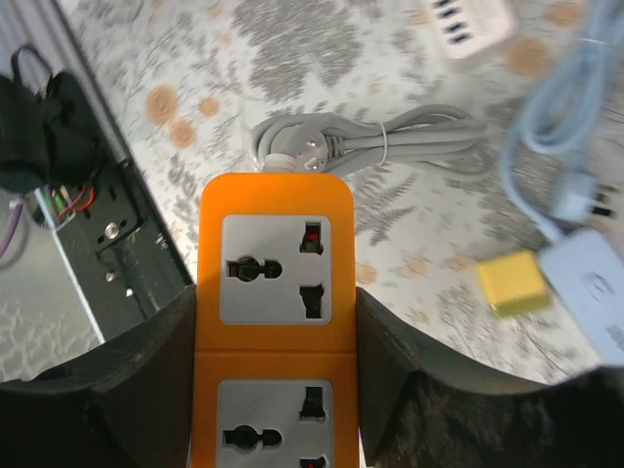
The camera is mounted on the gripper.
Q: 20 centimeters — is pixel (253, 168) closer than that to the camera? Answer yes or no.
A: No
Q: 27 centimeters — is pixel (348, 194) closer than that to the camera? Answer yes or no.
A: Yes
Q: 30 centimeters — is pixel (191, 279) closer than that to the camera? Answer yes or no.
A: No
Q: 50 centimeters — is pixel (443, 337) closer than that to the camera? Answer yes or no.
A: Yes
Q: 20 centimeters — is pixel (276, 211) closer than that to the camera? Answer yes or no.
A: Yes
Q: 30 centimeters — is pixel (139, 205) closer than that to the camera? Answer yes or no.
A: No
